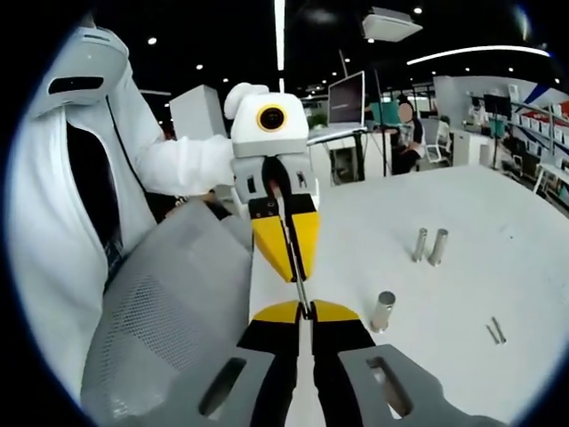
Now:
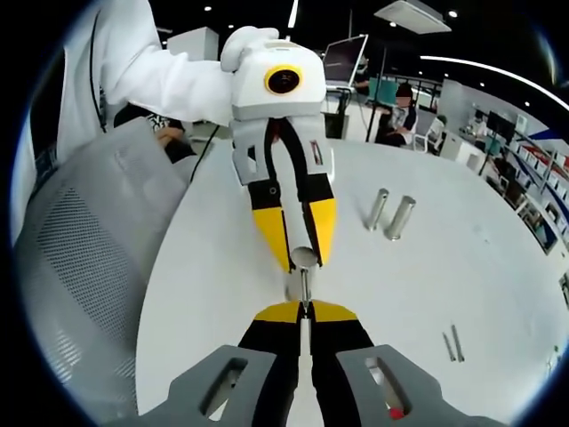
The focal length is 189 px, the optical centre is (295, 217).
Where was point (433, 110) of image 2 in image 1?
[434, 113]
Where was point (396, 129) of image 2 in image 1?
[408, 145]
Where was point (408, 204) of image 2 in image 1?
[443, 235]
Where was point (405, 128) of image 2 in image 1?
[416, 142]
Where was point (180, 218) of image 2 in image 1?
[257, 285]
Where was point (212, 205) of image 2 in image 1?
hidden
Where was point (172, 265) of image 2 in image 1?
hidden
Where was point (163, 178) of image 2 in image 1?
[229, 251]
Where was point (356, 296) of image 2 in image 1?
[418, 316]
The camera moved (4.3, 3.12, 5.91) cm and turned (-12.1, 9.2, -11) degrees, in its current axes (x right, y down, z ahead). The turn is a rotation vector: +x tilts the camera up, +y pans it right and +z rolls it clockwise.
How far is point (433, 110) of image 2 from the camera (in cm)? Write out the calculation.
Match in image 1: (434, 113)
Lens distortion: too large to triangulate
Depth ≈ 379.7 cm
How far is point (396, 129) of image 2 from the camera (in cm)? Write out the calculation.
Match in image 1: (408, 145)
Lens distortion: too large to triangulate
Depth ≈ 189.7 cm
